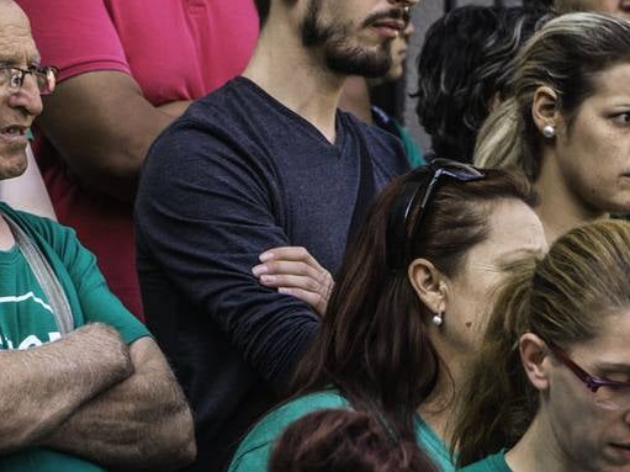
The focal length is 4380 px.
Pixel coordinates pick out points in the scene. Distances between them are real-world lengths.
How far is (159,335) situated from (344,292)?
1288 millimetres

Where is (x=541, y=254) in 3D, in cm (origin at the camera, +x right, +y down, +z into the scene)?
(39, 3, 747)

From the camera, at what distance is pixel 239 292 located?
8121mm

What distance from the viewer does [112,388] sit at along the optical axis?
307 inches

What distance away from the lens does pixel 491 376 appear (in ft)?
24.0

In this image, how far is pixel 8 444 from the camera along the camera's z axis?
737 cm

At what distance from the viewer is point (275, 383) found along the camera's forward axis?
8.06 m

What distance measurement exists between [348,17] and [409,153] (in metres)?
0.61

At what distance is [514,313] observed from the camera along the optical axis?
23.6ft

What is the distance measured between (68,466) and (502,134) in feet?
6.40

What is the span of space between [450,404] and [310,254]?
3.10 feet

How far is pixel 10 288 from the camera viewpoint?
7942 millimetres

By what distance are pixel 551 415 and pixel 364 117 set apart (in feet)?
12.1

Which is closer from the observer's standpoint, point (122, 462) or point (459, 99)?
point (122, 462)

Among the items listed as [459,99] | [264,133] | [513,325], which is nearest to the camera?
[513,325]

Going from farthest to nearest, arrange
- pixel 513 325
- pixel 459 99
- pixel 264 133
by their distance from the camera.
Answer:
pixel 459 99
pixel 264 133
pixel 513 325

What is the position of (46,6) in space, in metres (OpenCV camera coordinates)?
(-0.58, -0.50, 9.49)

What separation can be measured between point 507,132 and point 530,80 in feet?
0.43

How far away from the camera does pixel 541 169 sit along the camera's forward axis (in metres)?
9.32

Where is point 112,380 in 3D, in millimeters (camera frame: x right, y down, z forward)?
(-358, 256, 7778)

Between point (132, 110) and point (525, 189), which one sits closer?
point (525, 189)

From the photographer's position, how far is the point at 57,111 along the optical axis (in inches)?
366
